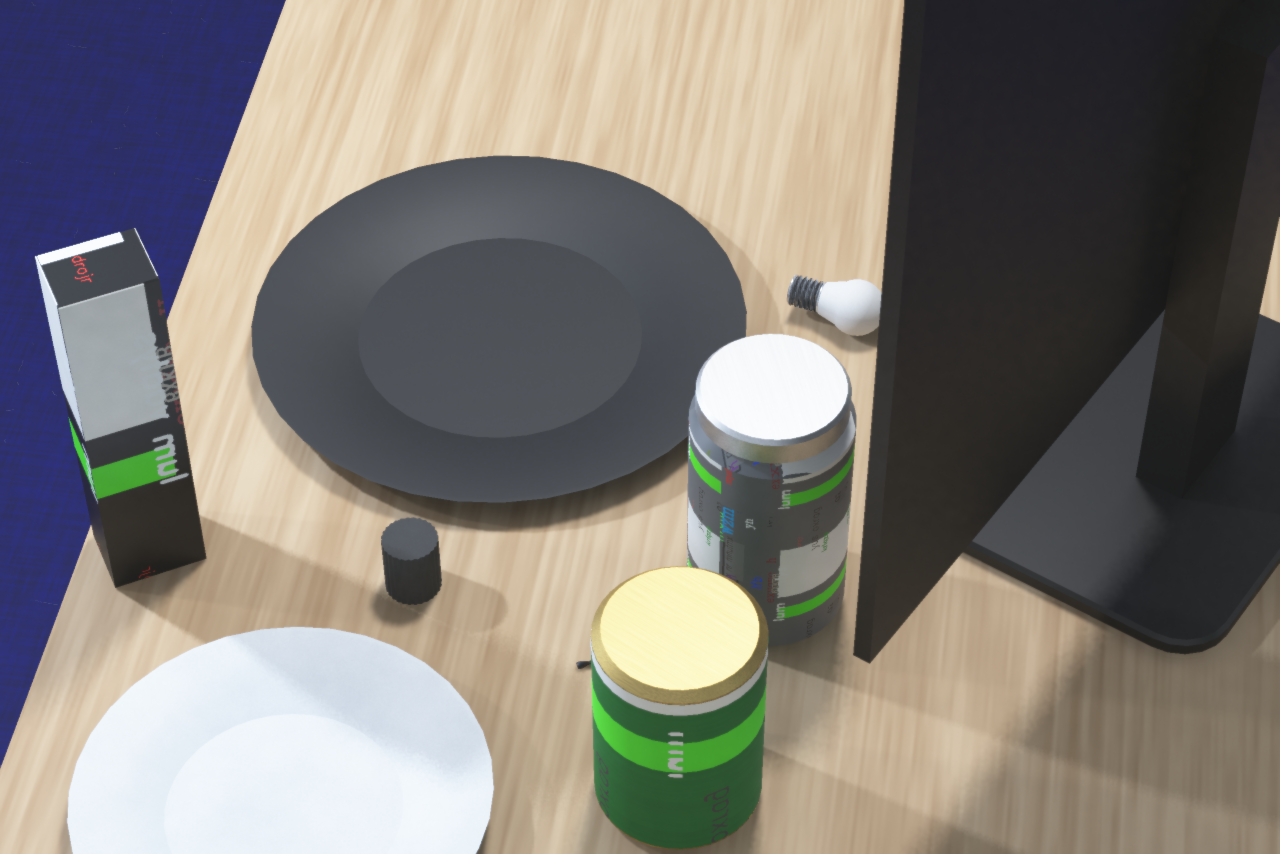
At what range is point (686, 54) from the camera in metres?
1.647

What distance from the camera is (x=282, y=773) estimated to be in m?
1.298

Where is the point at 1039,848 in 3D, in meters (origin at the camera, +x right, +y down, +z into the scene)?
(0.173, 0.183, 1.274)

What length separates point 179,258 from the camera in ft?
8.334

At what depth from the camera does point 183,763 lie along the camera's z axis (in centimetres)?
130.1

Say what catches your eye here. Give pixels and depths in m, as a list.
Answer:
- bulb (839,302): 1.475 m
- plate (495,327): 1.491 m

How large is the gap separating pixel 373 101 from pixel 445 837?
0.509 meters

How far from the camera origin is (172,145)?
264.3cm

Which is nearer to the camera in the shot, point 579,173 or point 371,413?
point 371,413

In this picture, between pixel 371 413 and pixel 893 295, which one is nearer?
pixel 893 295

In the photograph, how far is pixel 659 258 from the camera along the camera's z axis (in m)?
1.516

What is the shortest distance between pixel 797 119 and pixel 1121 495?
1.056 feet

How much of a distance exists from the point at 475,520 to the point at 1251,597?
36.7cm

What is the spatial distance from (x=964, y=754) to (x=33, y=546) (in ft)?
3.879

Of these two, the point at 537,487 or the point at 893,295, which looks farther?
the point at 537,487

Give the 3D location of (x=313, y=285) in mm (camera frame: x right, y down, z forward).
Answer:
(-167, -72, 1502)

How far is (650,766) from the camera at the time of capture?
122.9 centimetres

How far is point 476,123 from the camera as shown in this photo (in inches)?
63.26
